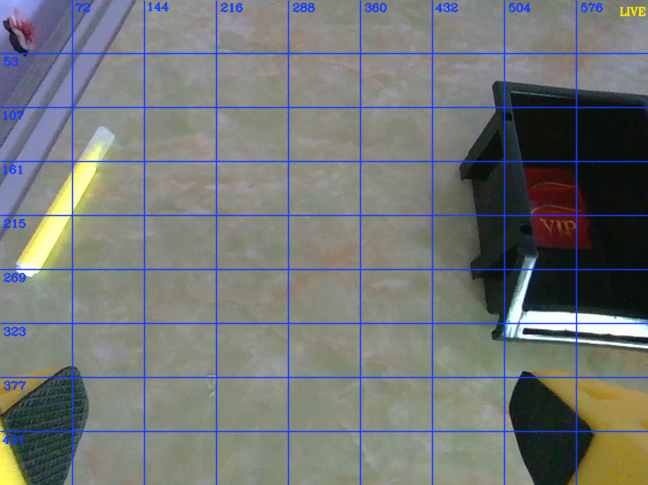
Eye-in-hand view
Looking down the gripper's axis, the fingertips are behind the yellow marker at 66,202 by 233 mm.
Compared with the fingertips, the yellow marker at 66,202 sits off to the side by 181 mm to the left.
